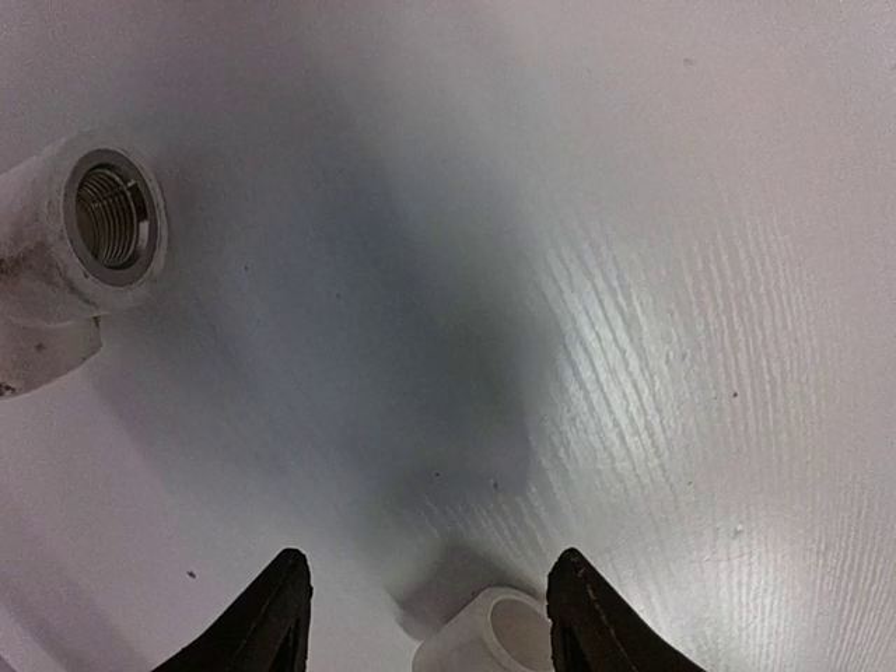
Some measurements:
Operator: Which side would I find the white fitting near 81,209 on relative to my fingers, left or right?
Robot: left
Operator: What's the depth to the white fitting near 81,209? A rough figure will do.
Robot: 3 inches
